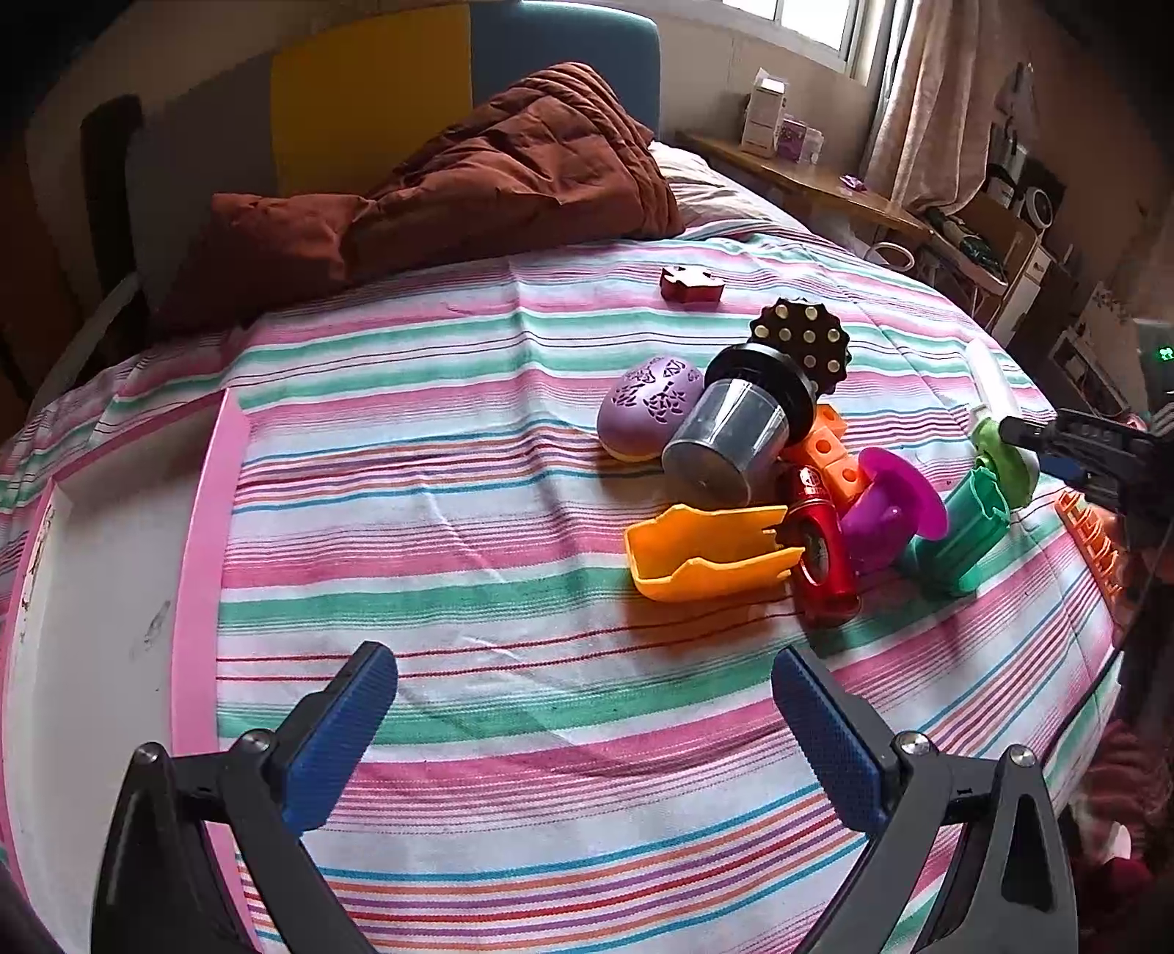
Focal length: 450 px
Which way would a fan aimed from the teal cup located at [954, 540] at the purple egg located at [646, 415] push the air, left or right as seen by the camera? left
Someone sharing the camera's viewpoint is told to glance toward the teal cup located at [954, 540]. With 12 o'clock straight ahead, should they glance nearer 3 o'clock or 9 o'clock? 3 o'clock
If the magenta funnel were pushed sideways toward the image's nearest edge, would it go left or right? right
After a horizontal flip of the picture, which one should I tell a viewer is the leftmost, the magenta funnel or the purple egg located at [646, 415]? the magenta funnel
